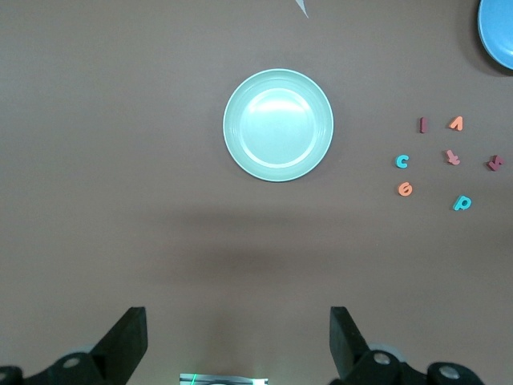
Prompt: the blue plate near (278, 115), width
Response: 19.5 cm

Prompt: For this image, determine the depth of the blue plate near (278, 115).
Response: 56.7 cm

